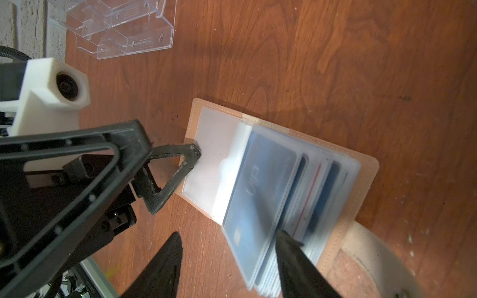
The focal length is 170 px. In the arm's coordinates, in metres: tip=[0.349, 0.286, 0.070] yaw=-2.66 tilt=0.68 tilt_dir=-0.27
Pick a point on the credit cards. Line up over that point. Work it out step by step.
Credit cards: at (263, 185)
Spot straight below the gripper: (250, 222)
Gap right in the picture ≈ 0.007 m
Gap up in the picture ≈ 0.024 m
Picture right, in the arm's axes = (cos(yaw), sin(yaw)) = (cos(-2.66), sin(-2.66)) = (-0.886, -0.463)
Picture up, in the arm's axes = (-sin(yaw), cos(yaw)) = (0.463, -0.886)
Move = gap right * picture right + gap up * picture up = 0.007 * (-0.886, -0.463) + 0.024 * (0.463, -0.886) = (0.005, -0.025) m
New position = tip + move = (0.349, 0.286) + (0.005, -0.025) = (0.354, 0.261) m
Distance to move = sqrt(0.005^2 + (-0.025)^2) = 0.025 m
Lined up before moving (within 0.02 m)? 0.025 >= 0.02, so no
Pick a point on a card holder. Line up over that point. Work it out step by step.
Card holder: at (216, 144)
Spot straight below the gripper: (250, 222)
Gap right in the picture ≈ -0.050 m
Gap up in the picture ≈ 0.051 m
Picture right, in the arm's axes = (cos(yaw), sin(yaw)) = (cos(-2.66), sin(-2.66)) = (-0.886, -0.463)
Picture up, in the arm's axes = (-sin(yaw), cos(yaw)) = (0.463, -0.886)
Move = gap right * picture right + gap up * picture up = -0.050 * (-0.886, -0.463) + 0.051 * (0.463, -0.886) = (0.068, -0.022) m
New position = tip + move = (0.349, 0.286) + (0.068, -0.022) = (0.417, 0.264) m
Distance to move = sqrt(0.068^2 + (-0.022)^2) = 0.071 m
Lined up before moving (within 0.02 m)? 0.071 >= 0.02, so no
